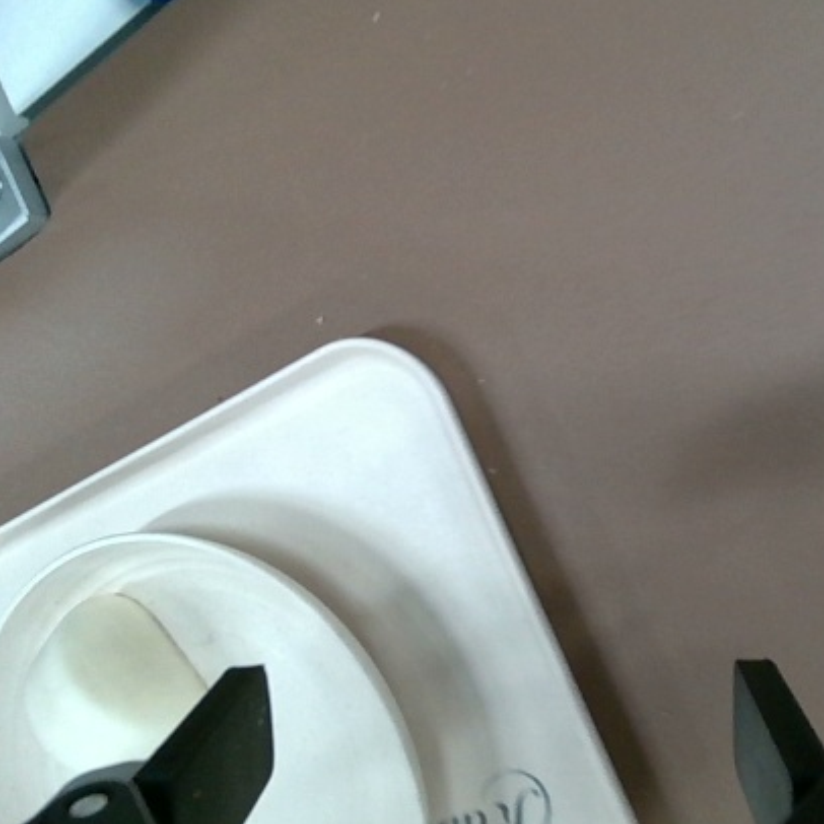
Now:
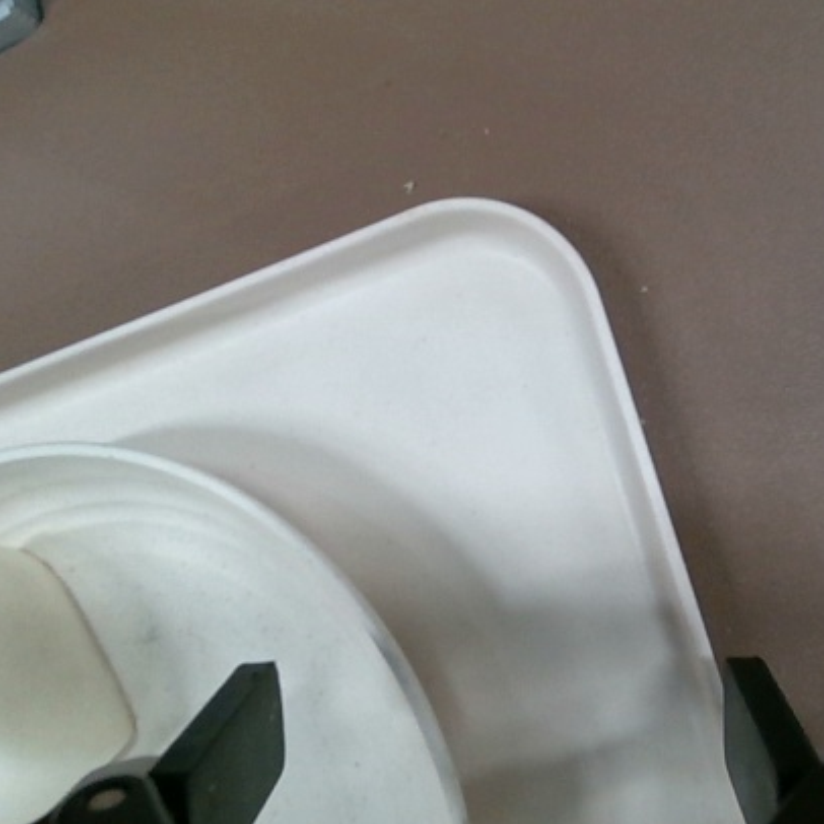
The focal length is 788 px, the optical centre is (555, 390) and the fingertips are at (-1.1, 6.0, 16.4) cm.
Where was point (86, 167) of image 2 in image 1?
[102, 325]
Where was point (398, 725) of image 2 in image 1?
[369, 682]
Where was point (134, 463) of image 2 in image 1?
[167, 541]
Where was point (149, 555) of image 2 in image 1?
[198, 588]
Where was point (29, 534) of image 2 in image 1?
[121, 583]
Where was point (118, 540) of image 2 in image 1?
[177, 581]
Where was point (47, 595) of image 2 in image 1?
[140, 622]
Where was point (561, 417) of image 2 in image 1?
[439, 474]
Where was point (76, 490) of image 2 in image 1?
[142, 555]
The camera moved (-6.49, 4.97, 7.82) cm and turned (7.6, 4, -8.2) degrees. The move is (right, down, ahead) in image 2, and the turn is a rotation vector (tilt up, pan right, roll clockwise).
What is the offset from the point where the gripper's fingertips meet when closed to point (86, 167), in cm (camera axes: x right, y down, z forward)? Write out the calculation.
In image 1: (102, 325)
Lens distortion: small
With the camera's turn undone = (102, 325) rotated by (-7.6, -4, 8.2) degrees = (37, 359)
Disparity in y = 359 - 167 = 192 px
Pixels from centre = 359 - 390 = -31 px
Depth = (focal length * move down - pixels from centre * move ahead) / disparity = (788 * 4.97 - (-31) * 7.82) / 192 = (3916.36 - (-242.42)) / 192 = 4158.78 / 192 = 21.7 cm
Right of the camera: about -13.1 cm
Down from the camera: about -6.2 cm
Offset = (right, down, depth) - fingertips = (-13.1, -6.2, 21.7) - (-1.1, 6.0, 16.4) = (-12.0, -12.2, 5.3) cm
Between the fingers? no
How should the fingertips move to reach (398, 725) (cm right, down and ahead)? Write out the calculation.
In image 1: (369, 682)
Lens distortion: small
With the camera's turn undone = (369, 682) rotated by (-7.6, -4, 8.2) degrees = (246, 779)
Disparity in x = 246 - 398 = -152 px
Pixels from centre = 246 - 555 = -309 px
Depth = (focal length * move right - pixels from centre * move ahead) / disparity = (788 * (-6.49) - (-309) * 7.82) / (-152) = (-5114.12 - (-2416.38)) / (-152) = -2697.74 / (-152) = 17.7 cm
Right of the camera = (x - centre x) * depth / focal length = (398 - 555) * 17.7 / 788 = -3.5 cm
Down from the camera = (y - centre y) * depth / focal length = (725 - 390) * 17.7 / 788 = 7.5 cm
Offset = (right, down, depth) - fingertips = (-3.5, 7.5, 17.7) - (-1.1, 6.0, 16.4) = (-2.4, 1.5, 1.3) cm
Between the fingers? maybe
